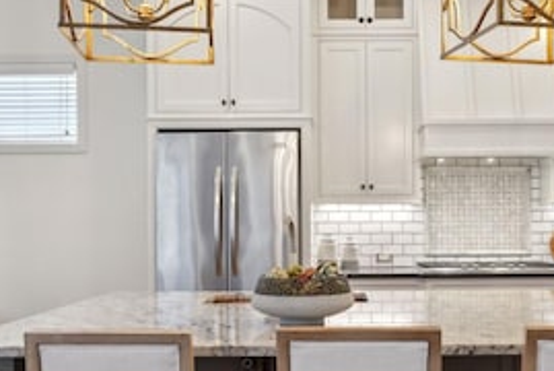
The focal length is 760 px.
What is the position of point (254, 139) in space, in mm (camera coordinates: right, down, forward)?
(-129, -280, 4671)

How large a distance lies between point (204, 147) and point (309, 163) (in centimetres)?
65

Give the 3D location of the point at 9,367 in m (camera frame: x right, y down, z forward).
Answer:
(-0.78, 0.54, 2.27)

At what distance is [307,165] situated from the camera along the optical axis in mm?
4699

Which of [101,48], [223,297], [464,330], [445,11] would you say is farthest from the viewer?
[101,48]

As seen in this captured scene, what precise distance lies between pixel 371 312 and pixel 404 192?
242 centimetres

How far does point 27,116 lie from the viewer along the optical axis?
5.70 meters

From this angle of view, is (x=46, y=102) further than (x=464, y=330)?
Yes

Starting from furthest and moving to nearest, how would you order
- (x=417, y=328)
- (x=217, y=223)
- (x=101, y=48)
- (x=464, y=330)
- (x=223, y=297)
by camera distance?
(x=101, y=48) > (x=217, y=223) > (x=223, y=297) > (x=464, y=330) > (x=417, y=328)

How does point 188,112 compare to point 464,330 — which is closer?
point 464,330

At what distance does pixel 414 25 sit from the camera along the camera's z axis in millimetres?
5133

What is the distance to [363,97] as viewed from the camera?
16.9 feet

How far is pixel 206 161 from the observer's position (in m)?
4.66

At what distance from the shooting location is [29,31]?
568cm

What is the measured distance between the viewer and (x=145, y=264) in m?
5.58

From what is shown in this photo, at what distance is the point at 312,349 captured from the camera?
6.32 ft

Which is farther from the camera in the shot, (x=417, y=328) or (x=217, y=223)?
(x=217, y=223)

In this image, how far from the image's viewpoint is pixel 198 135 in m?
4.71

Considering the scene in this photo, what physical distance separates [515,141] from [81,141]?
10.1ft

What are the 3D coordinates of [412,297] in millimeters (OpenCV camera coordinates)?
(587, 484, 3197)

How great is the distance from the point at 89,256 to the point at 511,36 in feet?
11.0

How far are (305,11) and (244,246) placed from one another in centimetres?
153

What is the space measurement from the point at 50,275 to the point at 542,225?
3583mm
